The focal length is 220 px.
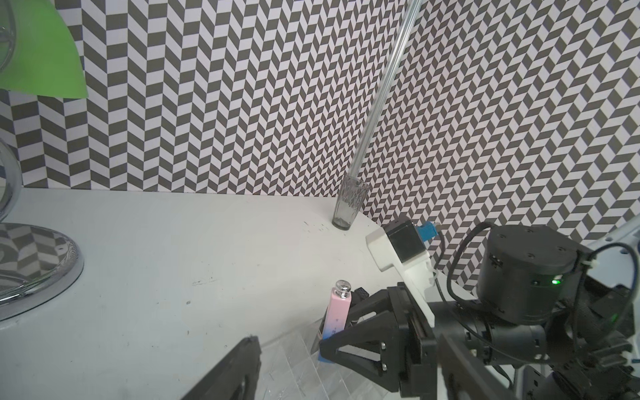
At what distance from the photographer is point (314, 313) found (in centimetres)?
36.2

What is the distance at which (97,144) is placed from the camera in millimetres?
420

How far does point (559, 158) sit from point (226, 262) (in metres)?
0.767

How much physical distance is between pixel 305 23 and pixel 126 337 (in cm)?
65.9

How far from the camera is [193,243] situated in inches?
15.68

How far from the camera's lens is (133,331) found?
250mm

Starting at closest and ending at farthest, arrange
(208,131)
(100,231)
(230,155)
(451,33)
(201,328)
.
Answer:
1. (201,328)
2. (100,231)
3. (208,131)
4. (230,155)
5. (451,33)

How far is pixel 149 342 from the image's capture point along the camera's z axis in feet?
0.808

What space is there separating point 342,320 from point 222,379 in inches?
6.56

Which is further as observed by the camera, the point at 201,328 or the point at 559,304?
the point at 201,328

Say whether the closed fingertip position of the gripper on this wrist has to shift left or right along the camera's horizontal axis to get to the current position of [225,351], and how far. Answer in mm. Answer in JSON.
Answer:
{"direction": "left", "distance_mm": 135}

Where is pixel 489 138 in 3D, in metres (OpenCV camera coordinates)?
(0.424, -0.197, 0.628)

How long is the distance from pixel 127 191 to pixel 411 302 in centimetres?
56.2

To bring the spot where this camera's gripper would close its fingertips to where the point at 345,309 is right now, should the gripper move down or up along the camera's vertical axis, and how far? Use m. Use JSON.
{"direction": "down", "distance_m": 0.037}

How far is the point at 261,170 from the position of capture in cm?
66.6

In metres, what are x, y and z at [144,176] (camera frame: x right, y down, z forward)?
(-0.425, -0.075, 0.489)

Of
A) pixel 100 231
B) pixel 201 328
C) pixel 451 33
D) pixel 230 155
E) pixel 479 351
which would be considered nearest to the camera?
pixel 479 351

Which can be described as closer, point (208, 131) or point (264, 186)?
point (208, 131)

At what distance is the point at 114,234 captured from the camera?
0.351 metres

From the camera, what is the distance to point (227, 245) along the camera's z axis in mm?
424

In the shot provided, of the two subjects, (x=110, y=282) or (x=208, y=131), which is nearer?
(x=110, y=282)

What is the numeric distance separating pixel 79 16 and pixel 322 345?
0.565 metres

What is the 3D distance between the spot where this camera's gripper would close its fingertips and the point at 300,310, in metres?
0.283

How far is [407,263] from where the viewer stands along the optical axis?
0.629ft

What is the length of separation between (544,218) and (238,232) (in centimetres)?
73.0

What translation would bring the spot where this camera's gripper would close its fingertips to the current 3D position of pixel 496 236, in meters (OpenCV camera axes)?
(0.131, -0.033, 0.091)

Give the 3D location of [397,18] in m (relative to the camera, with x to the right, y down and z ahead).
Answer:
(0.192, -0.590, 0.722)
